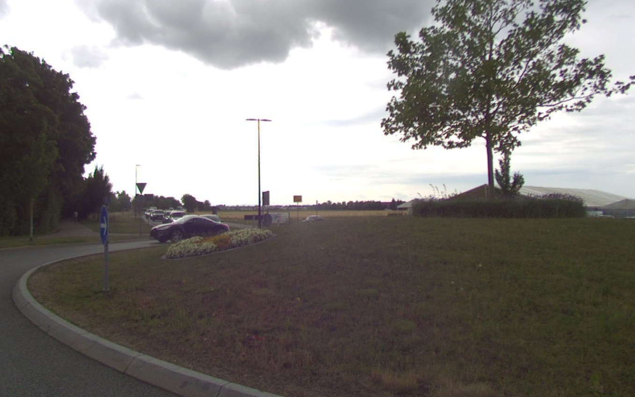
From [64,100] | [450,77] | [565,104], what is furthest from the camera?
[64,100]

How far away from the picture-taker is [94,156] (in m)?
45.5

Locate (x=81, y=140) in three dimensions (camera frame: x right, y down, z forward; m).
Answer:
(-20.94, -5.01, 39.15)

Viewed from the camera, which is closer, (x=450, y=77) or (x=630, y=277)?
(x=630, y=277)

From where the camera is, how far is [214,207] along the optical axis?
47.1 metres

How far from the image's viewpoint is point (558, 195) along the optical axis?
1227 centimetres

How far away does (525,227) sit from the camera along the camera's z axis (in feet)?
29.4

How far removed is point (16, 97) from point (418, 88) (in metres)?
29.0

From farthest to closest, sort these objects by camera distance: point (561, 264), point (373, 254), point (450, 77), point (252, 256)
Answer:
point (450, 77) > point (252, 256) > point (373, 254) > point (561, 264)

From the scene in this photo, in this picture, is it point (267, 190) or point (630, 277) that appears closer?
point (630, 277)

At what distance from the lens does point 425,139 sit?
43.0 feet

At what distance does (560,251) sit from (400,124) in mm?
8765

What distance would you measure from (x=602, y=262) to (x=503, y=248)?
1.19 metres

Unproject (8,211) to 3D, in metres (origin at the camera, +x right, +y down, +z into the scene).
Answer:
(-20.49, 0.86, 28.81)

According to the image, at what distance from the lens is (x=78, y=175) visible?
3929 cm

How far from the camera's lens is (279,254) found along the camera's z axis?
7993 mm

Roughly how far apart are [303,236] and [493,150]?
714cm

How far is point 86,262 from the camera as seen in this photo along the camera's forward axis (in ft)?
36.2

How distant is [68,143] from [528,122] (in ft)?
116

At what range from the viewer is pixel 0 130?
1057 inches

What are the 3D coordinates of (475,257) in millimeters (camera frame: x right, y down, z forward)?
(2186, 802, 6854)

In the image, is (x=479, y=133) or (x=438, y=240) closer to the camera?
(x=438, y=240)

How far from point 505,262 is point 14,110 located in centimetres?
3355
